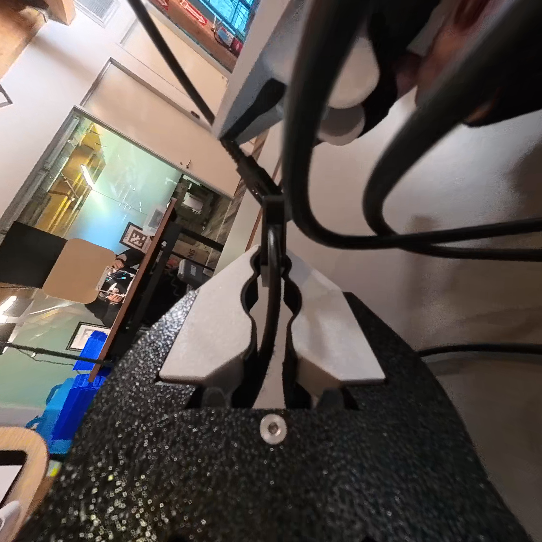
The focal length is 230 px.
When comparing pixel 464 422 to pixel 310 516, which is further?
pixel 464 422

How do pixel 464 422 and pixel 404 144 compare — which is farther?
pixel 464 422

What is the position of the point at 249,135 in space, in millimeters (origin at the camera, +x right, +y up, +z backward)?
(-12, 80, -135)

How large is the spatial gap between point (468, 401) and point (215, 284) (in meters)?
0.13

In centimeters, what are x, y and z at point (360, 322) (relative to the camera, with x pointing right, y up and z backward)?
(3.2, -1.8, -8.2)

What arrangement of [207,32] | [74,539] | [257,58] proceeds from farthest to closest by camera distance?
[207,32], [257,58], [74,539]

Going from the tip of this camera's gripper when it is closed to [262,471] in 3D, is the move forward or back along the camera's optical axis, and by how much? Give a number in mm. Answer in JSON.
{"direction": "back", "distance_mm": 108}

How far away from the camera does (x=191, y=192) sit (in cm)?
435.0

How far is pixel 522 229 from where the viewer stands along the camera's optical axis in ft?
0.36

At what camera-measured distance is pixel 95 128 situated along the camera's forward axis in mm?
3248

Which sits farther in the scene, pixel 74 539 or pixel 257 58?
pixel 257 58

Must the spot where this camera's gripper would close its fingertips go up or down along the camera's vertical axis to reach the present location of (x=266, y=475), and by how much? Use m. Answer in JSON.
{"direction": "down", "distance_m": 0.054}

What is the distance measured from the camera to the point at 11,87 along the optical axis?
2.74 metres

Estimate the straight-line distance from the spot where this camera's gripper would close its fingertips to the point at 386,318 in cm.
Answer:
9.2

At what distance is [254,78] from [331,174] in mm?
201

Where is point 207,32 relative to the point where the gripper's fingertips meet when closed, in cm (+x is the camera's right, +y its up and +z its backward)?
(-74.6, 278.2, -251.3)

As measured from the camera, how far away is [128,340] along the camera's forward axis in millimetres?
1404

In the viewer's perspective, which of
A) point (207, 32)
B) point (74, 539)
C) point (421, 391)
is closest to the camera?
point (74, 539)

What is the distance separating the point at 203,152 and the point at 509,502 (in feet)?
15.18

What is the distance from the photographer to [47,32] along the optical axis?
2938mm

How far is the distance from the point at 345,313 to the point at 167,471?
0.220 ft

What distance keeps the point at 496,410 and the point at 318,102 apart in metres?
0.14

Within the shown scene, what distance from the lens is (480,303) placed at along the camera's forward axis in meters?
0.12

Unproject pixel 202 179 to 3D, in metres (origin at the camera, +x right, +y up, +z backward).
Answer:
(-1.163, 1.551, -3.863)

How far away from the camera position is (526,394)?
0.304ft

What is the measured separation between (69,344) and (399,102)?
265.4cm

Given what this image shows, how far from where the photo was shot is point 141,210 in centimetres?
346.7
